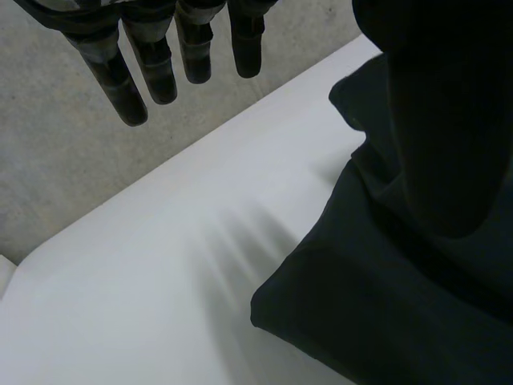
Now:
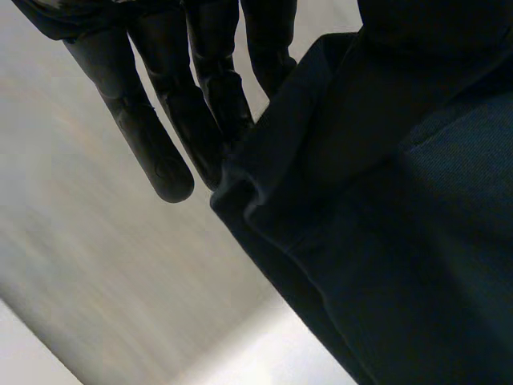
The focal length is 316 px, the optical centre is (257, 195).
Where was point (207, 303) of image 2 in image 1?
[94, 144]
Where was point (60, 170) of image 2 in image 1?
out of view
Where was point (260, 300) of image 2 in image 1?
[153, 147]
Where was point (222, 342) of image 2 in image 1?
[111, 186]
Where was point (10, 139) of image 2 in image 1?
out of view
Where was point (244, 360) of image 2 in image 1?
[131, 197]
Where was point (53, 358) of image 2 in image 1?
out of view
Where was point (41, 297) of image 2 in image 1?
out of view
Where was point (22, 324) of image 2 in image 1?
out of view
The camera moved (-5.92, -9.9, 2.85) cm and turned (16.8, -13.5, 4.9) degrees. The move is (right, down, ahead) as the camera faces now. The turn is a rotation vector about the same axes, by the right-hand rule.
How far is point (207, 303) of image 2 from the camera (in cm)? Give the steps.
Match in image 1: (94, 144)
Lens distortion: small
With the camera's turn undone = (94, 144) rotated by (-16.8, 13.5, -4.9) degrees = (180, 248)
Parallax in y = 248 - 303 = -55 px
Pixels from centre = 248 - 195 = 53 px
Depth = (focal length * move down - pixels from centre * move ahead) / parallax = (316 * (-9.9) - 53 * 2.85) / (-55) = (-3128.4 - 151.05) / (-55) = -3279.45 / (-55) = 59.6 cm
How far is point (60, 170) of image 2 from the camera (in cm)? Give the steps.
Match in image 1: out of view, so can't triangulate
Estimated depth: about 52.4 cm
